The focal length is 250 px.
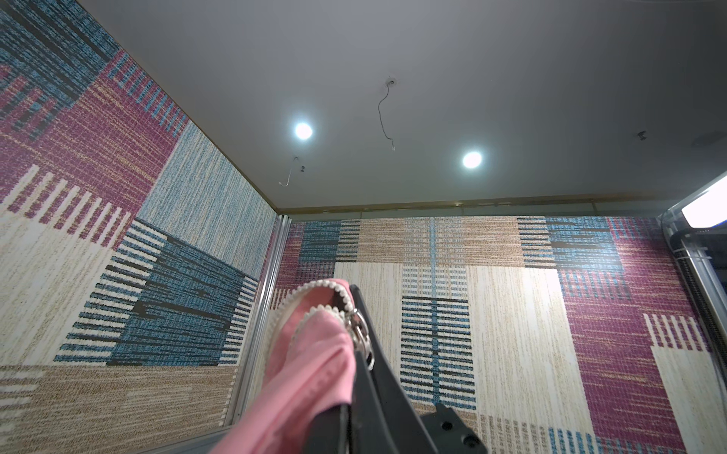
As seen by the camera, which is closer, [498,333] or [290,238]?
[498,333]

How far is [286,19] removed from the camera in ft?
4.559

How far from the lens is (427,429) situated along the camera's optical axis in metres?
0.149

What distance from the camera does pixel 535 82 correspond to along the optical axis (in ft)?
4.881

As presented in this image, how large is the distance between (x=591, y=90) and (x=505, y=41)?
63.7cm

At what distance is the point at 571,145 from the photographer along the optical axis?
183.2 cm

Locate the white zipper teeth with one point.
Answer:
(311, 284)

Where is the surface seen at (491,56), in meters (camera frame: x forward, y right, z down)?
(1.404, 0.788, -0.842)

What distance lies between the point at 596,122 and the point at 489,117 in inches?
26.31

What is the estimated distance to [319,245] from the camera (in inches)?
32.25

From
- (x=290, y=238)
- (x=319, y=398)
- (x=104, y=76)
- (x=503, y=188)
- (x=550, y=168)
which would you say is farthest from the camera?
(x=503, y=188)

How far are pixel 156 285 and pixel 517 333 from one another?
2.472 feet

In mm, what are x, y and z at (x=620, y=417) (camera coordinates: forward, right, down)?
(478, 508, 347)

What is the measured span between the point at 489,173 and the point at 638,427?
1986 millimetres

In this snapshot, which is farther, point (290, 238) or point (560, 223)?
point (290, 238)

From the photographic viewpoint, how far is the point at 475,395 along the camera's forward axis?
21.41 inches

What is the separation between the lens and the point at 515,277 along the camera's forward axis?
61.8 centimetres

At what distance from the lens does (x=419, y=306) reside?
64.8cm
